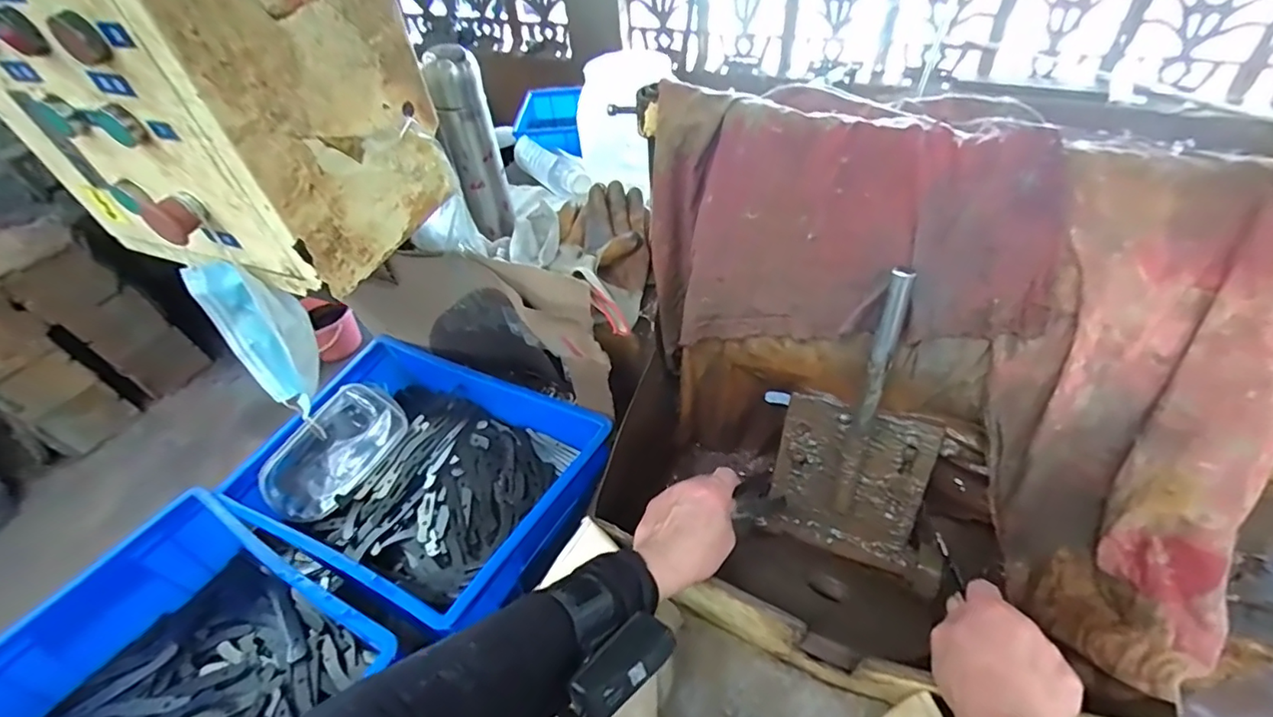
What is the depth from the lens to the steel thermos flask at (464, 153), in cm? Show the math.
Edge pixels: (443, 43), (495, 240)
True span across the line of sight ≈ 24.5 cm
Span in the image = sqrt((495 - 443)^2 + (240 - 43)^2) = 204 px
Focal length ≈ 550 px
Distance = focal length * true span / span in the image = 550 * 24.5 / 204 = 66.1 cm
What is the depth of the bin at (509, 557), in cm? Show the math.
Edge pixels: (289, 418), (545, 573)
True span across the line of sight ≈ 39.6 cm
Span in the image = sqrt((545 - 289)^2 + (573 - 418)^2) = 299 px
Distance = focal length * true span / span in the image = 550 * 39.6 / 299 = 72.8 cm
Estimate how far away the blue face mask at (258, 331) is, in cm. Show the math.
Edge pixels: (191, 266), (308, 416)
True span across the line of sight ≈ 18.8 cm
Span in the image = sqrt((308 - 191)^2 + (416 - 266)^2) = 190 px
Distance = focal length * true span / span in the image = 550 * 18.8 / 190 = 54.4 cm
